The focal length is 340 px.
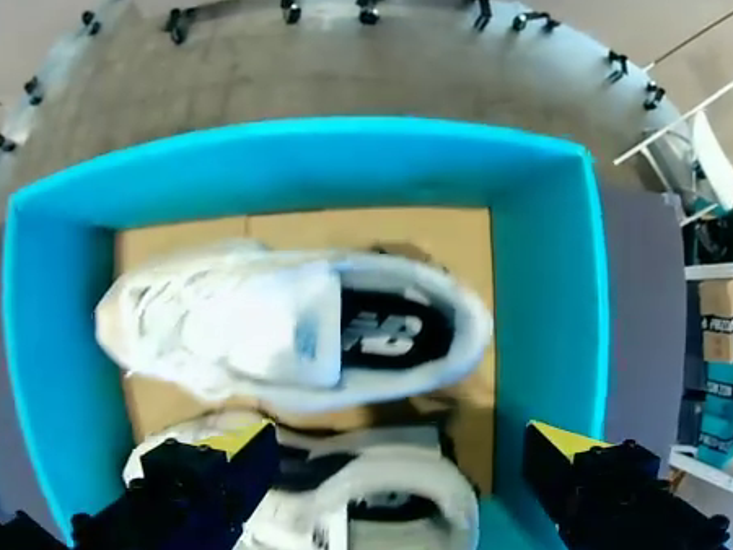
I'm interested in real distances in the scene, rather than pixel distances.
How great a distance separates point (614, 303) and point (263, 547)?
1.319 feet

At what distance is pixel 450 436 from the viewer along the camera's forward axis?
0.28 metres

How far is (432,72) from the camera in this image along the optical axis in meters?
1.14

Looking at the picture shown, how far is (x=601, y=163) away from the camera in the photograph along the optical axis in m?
1.17

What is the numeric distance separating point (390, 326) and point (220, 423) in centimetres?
16.1

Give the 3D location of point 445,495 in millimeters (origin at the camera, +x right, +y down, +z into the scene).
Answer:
(45, 132, 171)

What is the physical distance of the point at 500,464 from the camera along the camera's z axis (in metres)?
0.26

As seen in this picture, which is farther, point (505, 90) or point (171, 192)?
point (505, 90)

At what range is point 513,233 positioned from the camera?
249 mm

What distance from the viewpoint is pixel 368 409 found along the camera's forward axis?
274 mm

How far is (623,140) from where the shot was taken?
1.20 meters

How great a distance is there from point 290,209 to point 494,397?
0.796 ft

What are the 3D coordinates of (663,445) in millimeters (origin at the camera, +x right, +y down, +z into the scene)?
(413, 233, 299)

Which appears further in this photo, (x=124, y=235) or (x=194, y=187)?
(x=124, y=235)

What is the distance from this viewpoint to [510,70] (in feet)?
3.83

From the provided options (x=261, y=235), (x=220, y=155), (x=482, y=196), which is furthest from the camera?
(x=261, y=235)

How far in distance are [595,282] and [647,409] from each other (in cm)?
31.3

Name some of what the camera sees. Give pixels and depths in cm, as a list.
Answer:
- shoebox (551, 311): 20.2 cm
